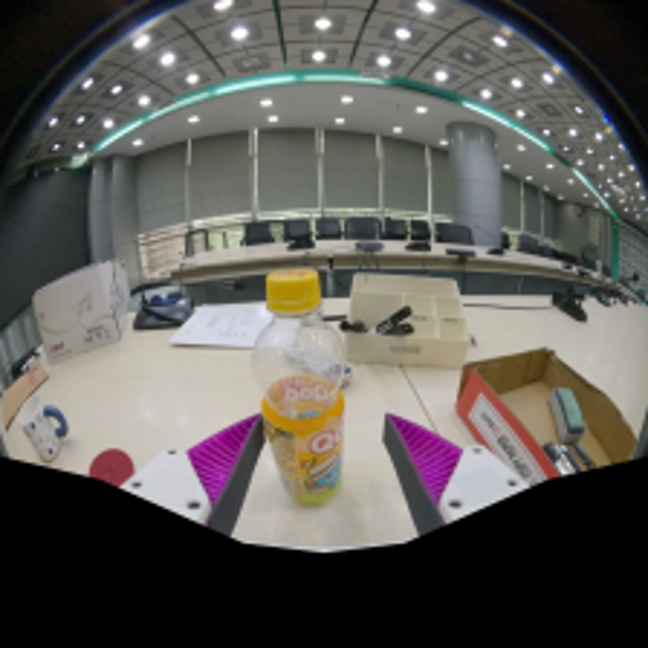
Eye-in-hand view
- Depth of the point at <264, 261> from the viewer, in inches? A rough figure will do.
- Approximately 67 inches.
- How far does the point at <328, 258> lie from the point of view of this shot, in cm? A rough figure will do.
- Approximately 172 centimetres.
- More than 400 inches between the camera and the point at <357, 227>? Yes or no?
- No.
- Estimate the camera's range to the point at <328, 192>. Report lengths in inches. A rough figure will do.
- Approximately 190 inches.
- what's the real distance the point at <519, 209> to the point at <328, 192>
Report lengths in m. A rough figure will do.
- Approximately 5.73 metres.
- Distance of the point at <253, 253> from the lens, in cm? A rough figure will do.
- Approximately 193 centimetres.
